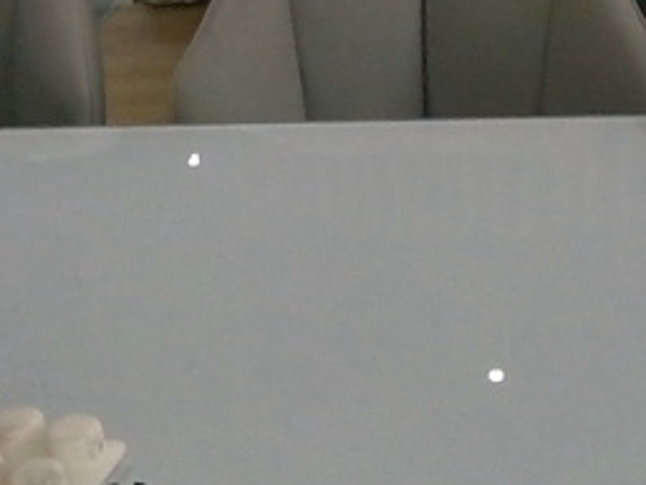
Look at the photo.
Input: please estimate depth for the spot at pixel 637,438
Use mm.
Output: approximately 499mm
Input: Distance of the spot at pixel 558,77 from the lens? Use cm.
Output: approximately 95.0cm
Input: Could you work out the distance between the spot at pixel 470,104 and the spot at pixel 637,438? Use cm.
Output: approximately 55.3cm
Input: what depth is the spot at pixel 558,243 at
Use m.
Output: approximately 0.686m
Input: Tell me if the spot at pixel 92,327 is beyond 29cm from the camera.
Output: yes
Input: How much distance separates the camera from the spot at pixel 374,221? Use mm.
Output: approximately 732mm
